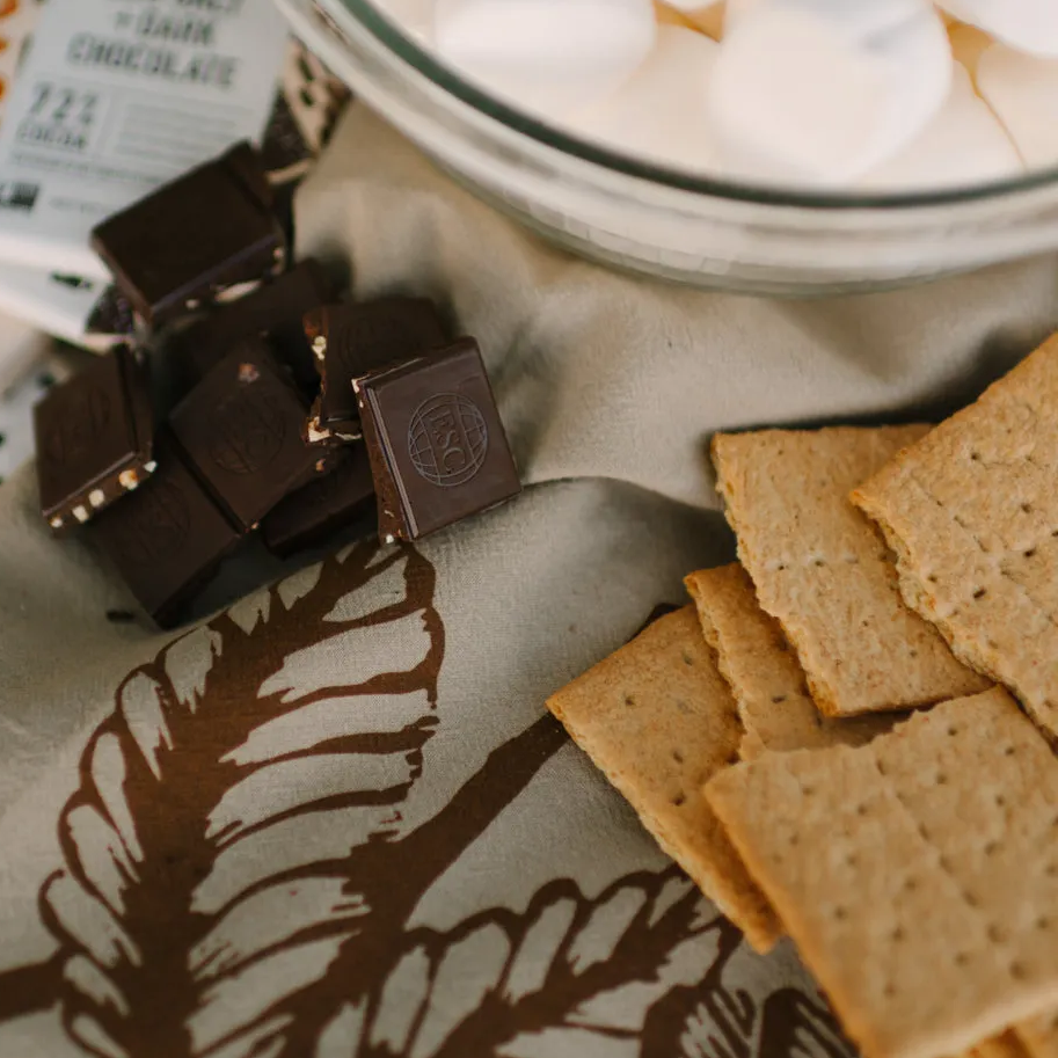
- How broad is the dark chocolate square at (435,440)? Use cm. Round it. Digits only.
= 2
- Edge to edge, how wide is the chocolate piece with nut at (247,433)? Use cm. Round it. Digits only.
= 2
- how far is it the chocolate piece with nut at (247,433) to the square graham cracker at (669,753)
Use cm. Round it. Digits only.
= 8
